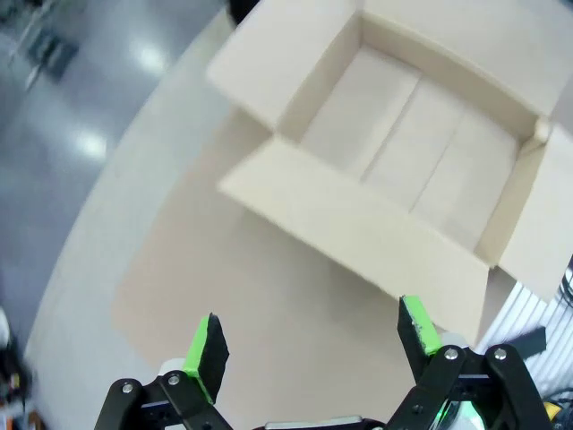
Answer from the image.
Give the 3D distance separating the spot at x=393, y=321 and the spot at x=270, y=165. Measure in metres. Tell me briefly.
The spot at x=393, y=321 and the spot at x=270, y=165 are 0.304 metres apart.
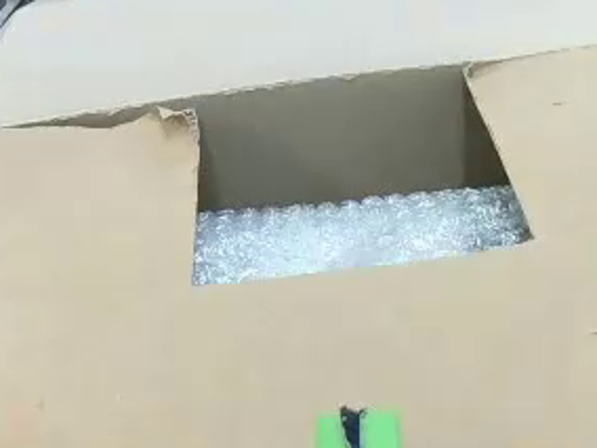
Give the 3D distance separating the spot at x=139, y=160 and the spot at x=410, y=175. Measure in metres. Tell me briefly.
The spot at x=139, y=160 and the spot at x=410, y=175 are 0.134 metres apart.
